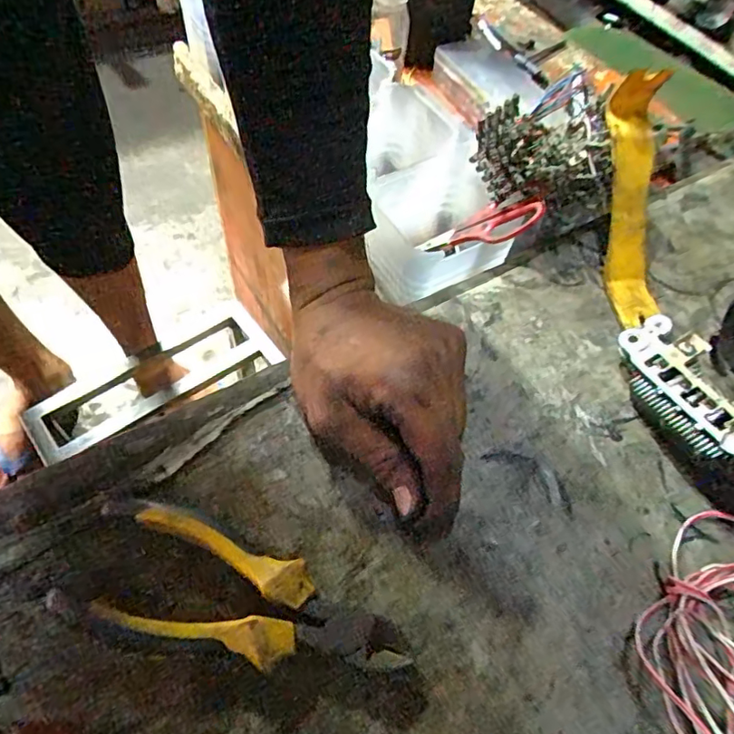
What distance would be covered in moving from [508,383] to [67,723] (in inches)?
10.95

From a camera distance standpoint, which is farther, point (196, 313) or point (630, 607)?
point (196, 313)

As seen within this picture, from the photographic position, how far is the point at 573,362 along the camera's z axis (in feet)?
1.18

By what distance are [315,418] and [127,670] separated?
0.14m

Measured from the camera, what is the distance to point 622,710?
25.0cm

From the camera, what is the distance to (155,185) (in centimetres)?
131.3

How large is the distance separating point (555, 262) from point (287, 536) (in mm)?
270

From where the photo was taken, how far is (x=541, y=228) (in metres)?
0.42

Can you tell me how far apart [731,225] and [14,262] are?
3.706 ft

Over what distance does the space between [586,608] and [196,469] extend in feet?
0.69

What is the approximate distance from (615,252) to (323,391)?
0.25m

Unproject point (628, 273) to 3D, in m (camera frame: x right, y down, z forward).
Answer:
(0.183, -0.066, 0.389)

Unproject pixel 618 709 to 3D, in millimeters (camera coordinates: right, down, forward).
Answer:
(113, 154, 250)

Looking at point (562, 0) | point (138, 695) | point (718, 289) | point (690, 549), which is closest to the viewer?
point (138, 695)

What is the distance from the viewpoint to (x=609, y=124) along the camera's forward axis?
0.40 metres

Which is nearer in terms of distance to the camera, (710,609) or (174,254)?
(710,609)

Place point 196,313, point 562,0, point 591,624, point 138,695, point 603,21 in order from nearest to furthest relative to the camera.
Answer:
1. point 138,695
2. point 591,624
3. point 196,313
4. point 603,21
5. point 562,0

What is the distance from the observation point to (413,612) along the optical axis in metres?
0.26

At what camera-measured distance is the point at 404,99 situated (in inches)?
18.89

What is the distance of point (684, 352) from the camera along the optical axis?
327 millimetres

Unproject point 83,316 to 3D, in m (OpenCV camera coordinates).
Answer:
(-0.520, -0.092, 1.023)

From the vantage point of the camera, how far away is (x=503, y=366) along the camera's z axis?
35.4 centimetres

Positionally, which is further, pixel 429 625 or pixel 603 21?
pixel 603 21
